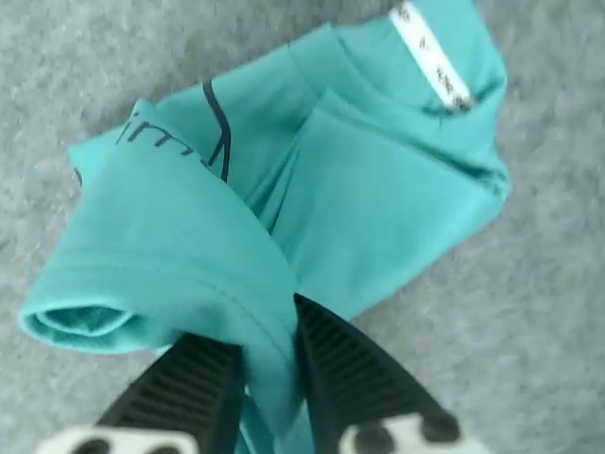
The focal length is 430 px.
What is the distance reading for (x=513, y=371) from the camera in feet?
0.74

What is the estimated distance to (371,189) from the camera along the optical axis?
19.2 cm

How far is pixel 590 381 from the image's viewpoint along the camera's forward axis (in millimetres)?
226

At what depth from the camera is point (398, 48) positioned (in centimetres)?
18.5

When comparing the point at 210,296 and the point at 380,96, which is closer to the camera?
the point at 210,296

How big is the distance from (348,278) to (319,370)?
10.1 centimetres

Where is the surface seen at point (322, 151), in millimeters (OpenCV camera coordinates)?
(10, -34, 192)

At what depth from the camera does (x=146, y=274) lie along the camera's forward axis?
0.10 m

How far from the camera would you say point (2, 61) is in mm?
204

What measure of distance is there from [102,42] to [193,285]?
0.16m

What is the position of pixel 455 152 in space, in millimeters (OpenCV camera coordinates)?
(68, -33, 189)

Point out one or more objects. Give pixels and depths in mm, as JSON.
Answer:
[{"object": "teal shirt", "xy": [378, 189], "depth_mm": 191}]

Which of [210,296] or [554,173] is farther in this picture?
[554,173]

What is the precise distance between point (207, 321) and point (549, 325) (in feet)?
0.63

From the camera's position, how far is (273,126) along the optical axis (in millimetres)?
193

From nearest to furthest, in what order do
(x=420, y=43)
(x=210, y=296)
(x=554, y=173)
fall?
(x=210, y=296)
(x=420, y=43)
(x=554, y=173)

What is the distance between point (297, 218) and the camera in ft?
0.64

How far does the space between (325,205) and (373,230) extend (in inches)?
0.97
